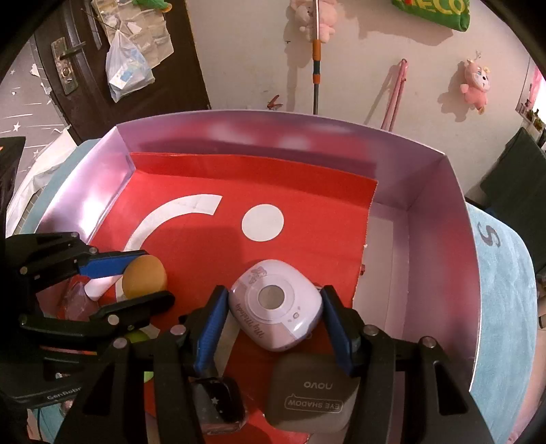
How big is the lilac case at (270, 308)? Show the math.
True size ≈ 4.4 cm
Edges: (246, 333), (304, 275)
Size in the image = √((304 - 246)² + (333 - 275)²) = 82 px
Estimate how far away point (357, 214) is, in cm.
14.7
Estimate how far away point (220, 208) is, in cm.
16.8
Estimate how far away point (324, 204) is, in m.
0.15
